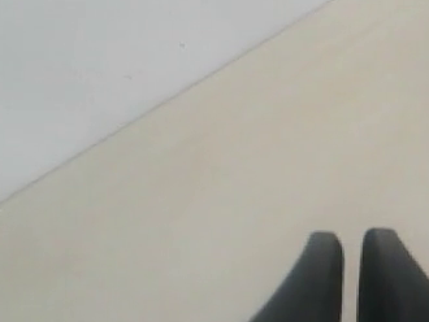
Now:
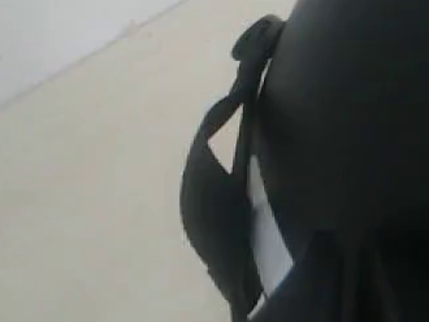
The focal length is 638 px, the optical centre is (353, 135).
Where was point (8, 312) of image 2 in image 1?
[291, 207]
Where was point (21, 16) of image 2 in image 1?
out of view
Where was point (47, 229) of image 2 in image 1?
[326, 138]
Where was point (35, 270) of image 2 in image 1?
[315, 174]
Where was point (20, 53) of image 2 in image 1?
out of view
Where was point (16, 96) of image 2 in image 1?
[307, 18]
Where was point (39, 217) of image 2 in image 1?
[320, 127]
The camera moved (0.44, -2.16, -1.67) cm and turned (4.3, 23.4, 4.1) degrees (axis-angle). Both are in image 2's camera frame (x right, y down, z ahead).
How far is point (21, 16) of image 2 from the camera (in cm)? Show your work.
In image 1: out of view, so can't triangulate
Depth by eye ≈ 52.2 cm
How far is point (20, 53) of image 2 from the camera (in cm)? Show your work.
In image 1: out of view, so can't triangulate
Depth by eye ≈ 54.6 cm
